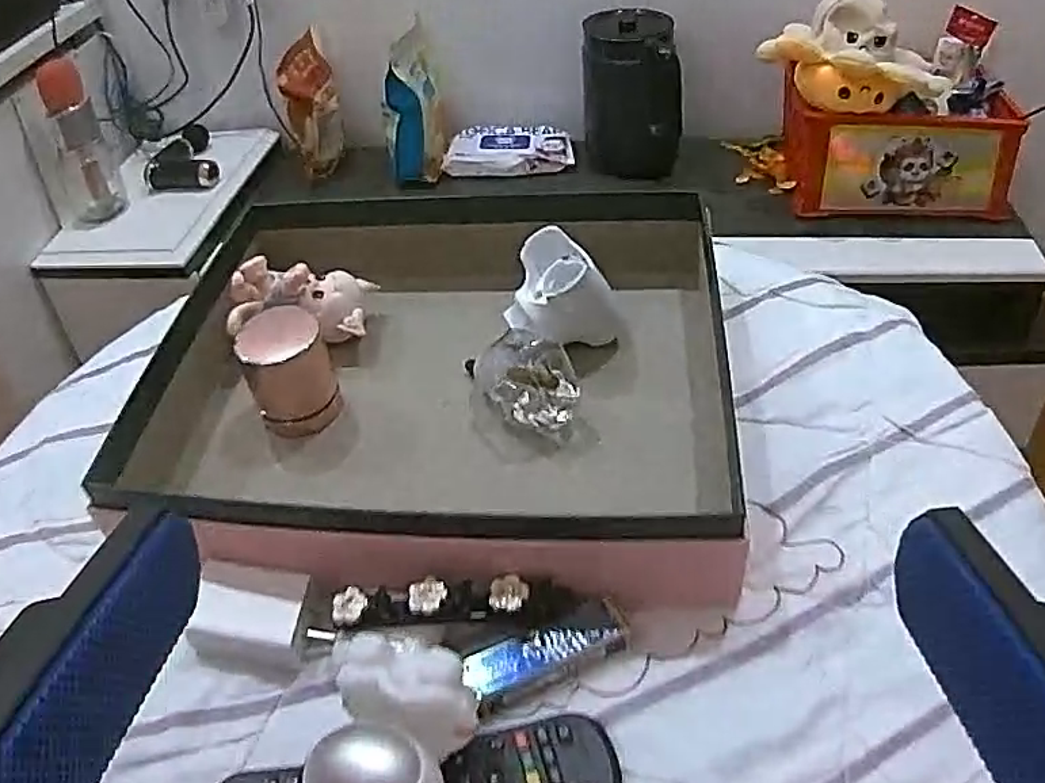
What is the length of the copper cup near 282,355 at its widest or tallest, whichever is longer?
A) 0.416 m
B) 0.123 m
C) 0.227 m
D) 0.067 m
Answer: D
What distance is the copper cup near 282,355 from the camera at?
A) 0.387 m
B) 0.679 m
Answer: A
